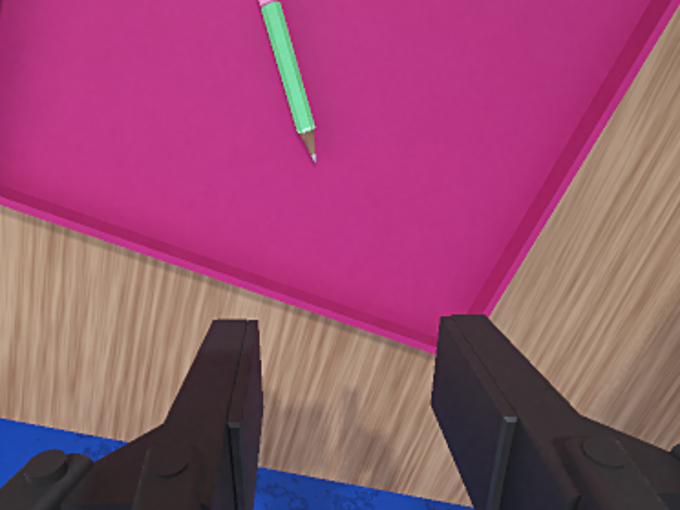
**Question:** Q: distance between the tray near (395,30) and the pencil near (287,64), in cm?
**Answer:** 5.7 cm

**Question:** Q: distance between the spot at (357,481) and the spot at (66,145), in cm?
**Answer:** 29.9 cm

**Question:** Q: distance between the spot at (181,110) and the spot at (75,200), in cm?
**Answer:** 8.0 cm

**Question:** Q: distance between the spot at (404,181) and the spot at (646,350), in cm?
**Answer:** 20.7 cm

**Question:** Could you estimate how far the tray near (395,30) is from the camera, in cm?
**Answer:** 23.8 cm

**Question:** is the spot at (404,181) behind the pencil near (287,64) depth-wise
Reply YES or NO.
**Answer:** YES

